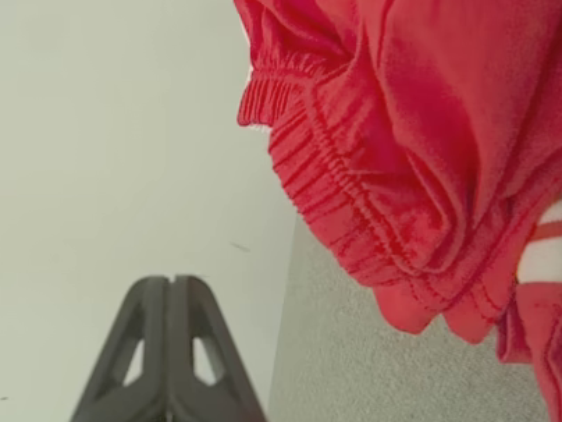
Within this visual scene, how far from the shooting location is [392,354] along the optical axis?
0.926 feet

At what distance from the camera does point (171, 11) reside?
1.780ft

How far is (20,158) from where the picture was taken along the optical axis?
56.8 cm

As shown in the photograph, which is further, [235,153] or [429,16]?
[235,153]

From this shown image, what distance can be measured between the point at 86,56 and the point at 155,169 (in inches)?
4.46

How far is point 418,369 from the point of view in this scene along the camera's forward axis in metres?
0.259

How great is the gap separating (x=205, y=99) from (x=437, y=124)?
453 millimetres

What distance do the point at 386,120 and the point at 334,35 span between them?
0.164ft

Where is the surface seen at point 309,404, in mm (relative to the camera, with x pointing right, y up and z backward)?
(16, -112, -396)

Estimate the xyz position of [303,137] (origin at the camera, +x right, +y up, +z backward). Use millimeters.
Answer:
(5, 18, -166)

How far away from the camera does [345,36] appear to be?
6.92 inches

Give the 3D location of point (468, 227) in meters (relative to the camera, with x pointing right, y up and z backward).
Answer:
(0.040, -0.004, -0.154)

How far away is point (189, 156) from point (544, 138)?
1.565 feet

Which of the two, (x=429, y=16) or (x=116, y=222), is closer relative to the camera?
(x=429, y=16)

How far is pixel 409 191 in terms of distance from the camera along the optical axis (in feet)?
0.511

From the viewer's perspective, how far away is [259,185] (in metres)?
0.613

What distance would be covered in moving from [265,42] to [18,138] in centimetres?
41.8

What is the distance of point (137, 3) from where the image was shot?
1.755ft

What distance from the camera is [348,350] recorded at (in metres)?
0.342

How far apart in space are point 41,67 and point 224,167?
17.9 centimetres
